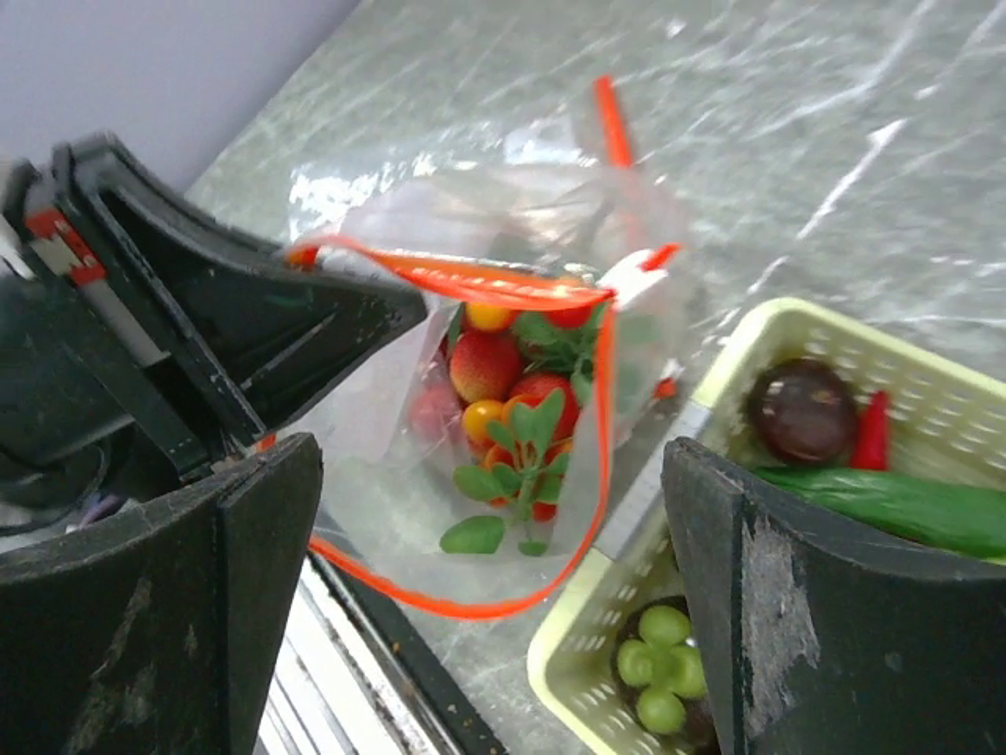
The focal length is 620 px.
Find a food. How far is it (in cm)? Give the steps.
Position in the image: (802, 408)
Edges: (773, 368), (834, 460)
Size in the image = sqrt((834 - 773)^2 + (460 - 368)^2) = 110 px
True size: about 5.0 cm
Distance = focal length * true size / size in the image = 620 * 5.0 / 110 = 28.2 cm
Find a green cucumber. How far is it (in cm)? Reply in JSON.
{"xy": [940, 515], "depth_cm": 26.5}
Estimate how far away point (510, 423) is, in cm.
28.4
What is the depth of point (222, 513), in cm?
9.8
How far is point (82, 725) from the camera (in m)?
0.069
